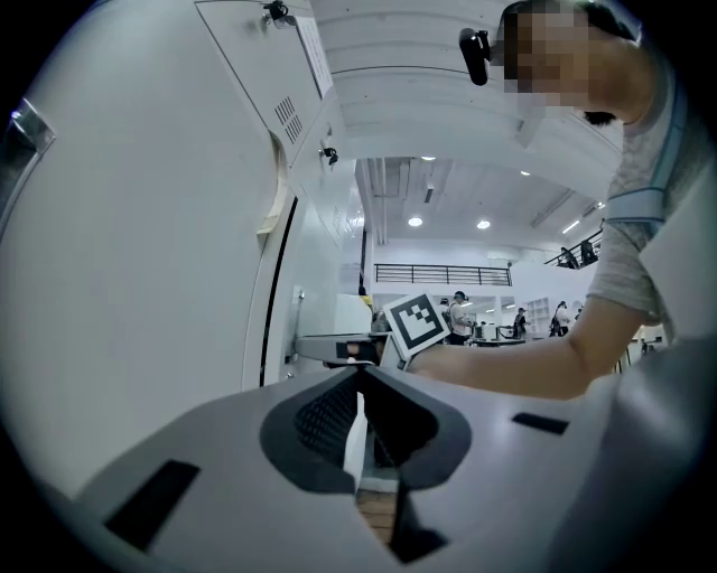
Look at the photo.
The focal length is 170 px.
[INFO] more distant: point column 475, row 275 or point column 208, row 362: point column 475, row 275
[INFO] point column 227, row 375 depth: 0.13 meters
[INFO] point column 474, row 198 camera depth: 4.06 meters
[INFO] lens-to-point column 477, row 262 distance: 5.76 meters
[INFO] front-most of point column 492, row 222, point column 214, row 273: point column 214, row 273
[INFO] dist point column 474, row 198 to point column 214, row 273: 5.87 meters
